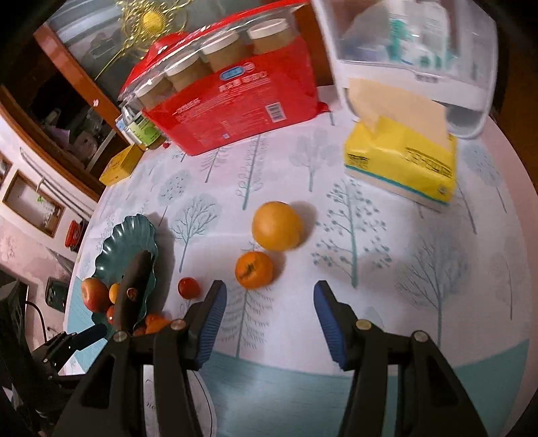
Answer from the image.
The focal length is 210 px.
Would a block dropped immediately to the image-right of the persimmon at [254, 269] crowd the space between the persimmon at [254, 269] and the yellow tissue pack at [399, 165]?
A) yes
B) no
A
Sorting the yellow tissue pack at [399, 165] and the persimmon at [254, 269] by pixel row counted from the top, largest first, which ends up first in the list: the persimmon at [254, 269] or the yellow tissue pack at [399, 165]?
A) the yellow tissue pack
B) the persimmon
B
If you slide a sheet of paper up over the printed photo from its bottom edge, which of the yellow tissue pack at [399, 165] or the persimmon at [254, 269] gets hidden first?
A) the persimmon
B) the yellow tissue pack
A
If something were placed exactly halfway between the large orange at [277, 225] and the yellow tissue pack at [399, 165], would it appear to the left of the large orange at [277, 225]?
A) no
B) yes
A
